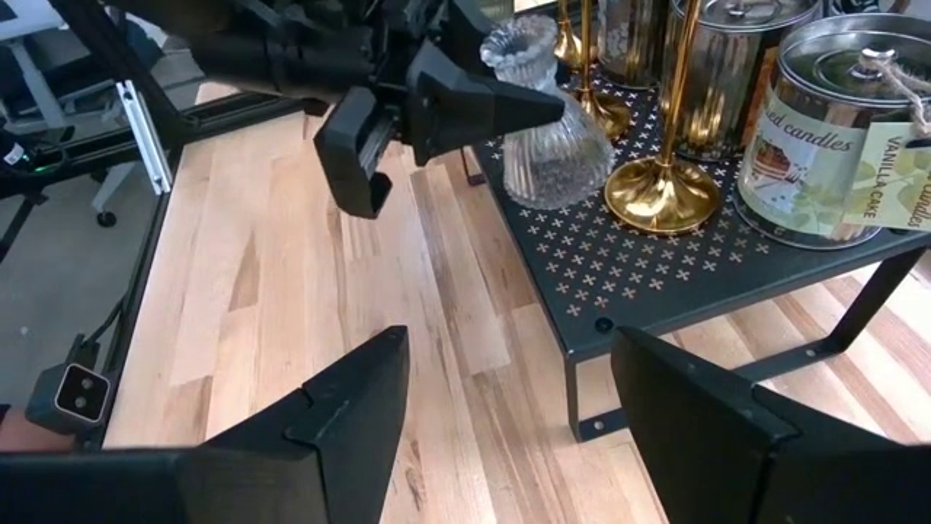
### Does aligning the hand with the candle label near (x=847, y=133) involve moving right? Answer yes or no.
Yes.

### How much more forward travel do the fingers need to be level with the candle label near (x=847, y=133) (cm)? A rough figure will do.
11 centimeters.

